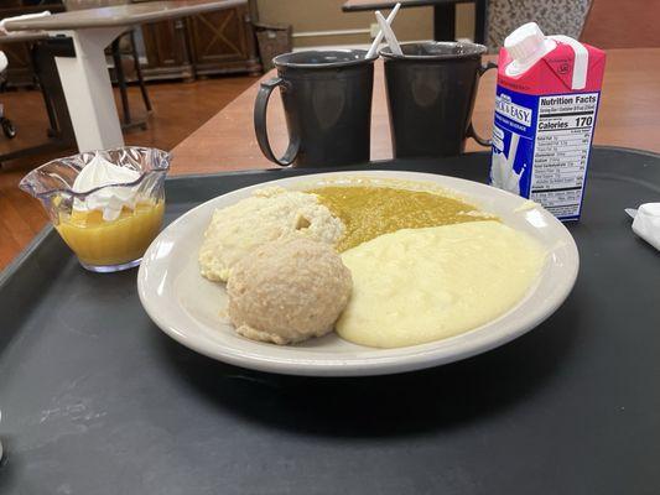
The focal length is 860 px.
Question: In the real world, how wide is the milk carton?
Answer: about 6.2 centimeters

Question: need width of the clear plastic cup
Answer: about 9.3 centimeters

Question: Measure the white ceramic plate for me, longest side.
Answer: about 23.0 centimeters

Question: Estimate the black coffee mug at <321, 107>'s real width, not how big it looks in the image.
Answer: about 9.1 centimeters

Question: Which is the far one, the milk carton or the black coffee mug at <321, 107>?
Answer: the black coffee mug

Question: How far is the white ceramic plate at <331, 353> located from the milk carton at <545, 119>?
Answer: about 21.2 centimeters

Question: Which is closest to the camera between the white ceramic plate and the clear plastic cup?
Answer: the white ceramic plate

